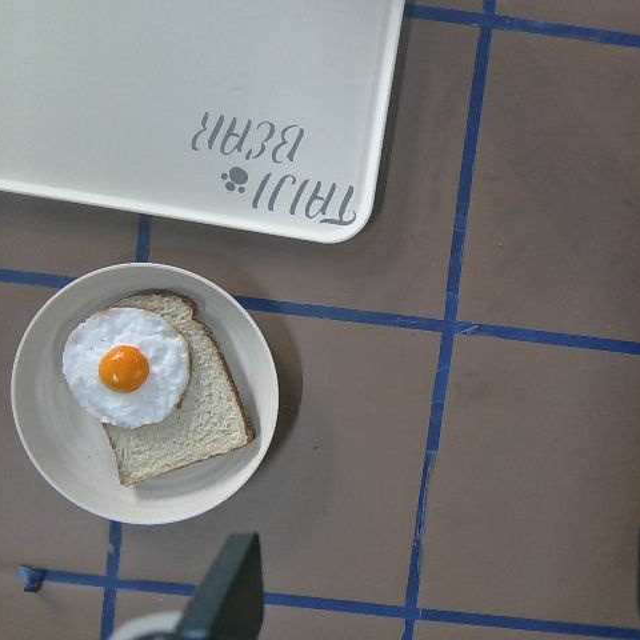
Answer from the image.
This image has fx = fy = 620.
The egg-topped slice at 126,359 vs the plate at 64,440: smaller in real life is the egg-topped slice.
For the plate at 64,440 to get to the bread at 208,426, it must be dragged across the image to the right.
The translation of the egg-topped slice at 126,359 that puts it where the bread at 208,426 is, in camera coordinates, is 2 inches to the right, 2 inches down and 1 inch forward.
